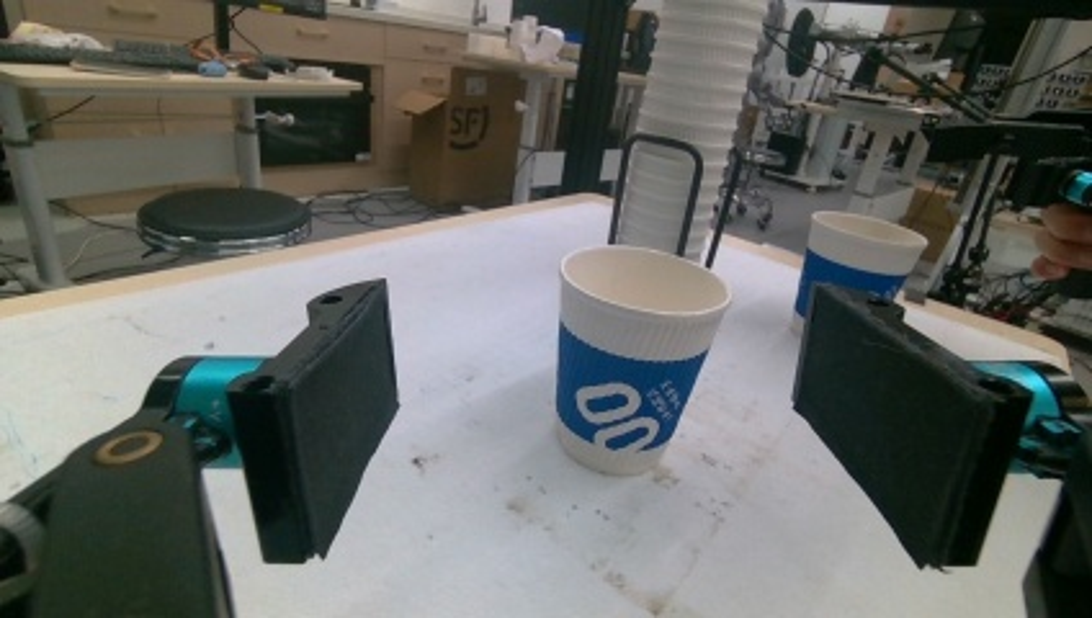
Prompt: Along the viewing direction, how far away is the cup seen at column 619, row 431? No need to be exact.
Response: 253 millimeters

Prompt: Teleop here, how wide is the cup seen at column 619, row 431 so I can set the jaws? No need to be exact.
Response: 62 millimeters

Prompt: What length does the cup seen at column 619, row 431 have? No need to be exact.
Response: 109 millimeters

